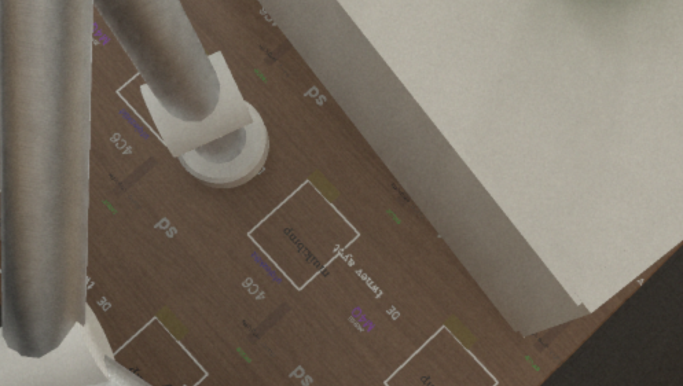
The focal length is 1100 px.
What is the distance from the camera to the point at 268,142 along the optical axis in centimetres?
103.6

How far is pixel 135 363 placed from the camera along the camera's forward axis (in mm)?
1013

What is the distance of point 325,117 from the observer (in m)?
1.046

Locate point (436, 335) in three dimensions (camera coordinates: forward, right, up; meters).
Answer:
(1.007, 0.087, -0.131)

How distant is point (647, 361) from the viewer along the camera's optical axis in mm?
1661

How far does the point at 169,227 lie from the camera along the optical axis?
3.391 ft

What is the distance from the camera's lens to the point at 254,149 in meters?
1.007

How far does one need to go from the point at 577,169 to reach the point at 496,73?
81 mm

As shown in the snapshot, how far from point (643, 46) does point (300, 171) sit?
0.417 m

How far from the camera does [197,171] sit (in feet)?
3.300

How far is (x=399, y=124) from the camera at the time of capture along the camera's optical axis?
818mm

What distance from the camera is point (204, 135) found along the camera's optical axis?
875 mm

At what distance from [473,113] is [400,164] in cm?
25.1

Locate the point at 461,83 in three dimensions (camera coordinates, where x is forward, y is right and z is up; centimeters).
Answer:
(70.3, 7.7, 7.1)

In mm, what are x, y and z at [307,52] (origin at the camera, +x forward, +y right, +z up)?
(1005, -31, 128)
